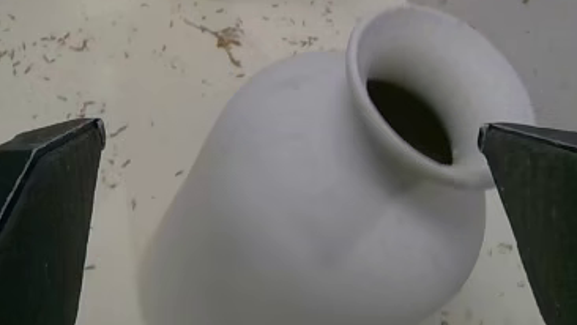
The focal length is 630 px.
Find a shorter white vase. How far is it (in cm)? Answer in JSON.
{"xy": [323, 223], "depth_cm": 13.1}
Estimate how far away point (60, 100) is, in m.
0.25
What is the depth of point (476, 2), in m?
0.39
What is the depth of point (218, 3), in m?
0.31
